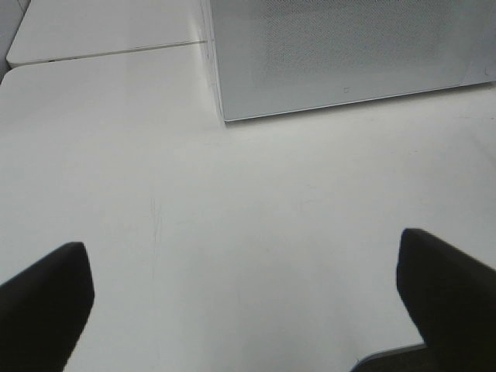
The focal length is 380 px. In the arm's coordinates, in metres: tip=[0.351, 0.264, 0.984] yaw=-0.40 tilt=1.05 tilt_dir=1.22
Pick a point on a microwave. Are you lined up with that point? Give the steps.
Microwave: at (349, 54)
Spot straight below the gripper: below the picture
Offset right in the picture ~ 0.118 m
Offset up in the picture ~ 0.364 m
Picture right, in the arm's axes = (cos(yaw), sin(yaw)) = (cos(-0.40), sin(-0.40)) = (0.921, -0.389)
Picture up, in the arm's axes = (-sin(yaw), cos(yaw)) = (0.389, 0.921)
Move = offset right * picture right + offset up * picture up = 0.118 * (0.921, -0.389) + 0.364 * (0.389, 0.921) = (0.250, 0.289) m
New position = tip + move = (0.351, 0.264) + (0.250, 0.289) = (0.601, 0.553) m
Length of the move = sqrt(0.250**2 + 0.289**2) = 0.382 m
Lined up (within 0.02 m)? 0.382 >= 0.02, so no
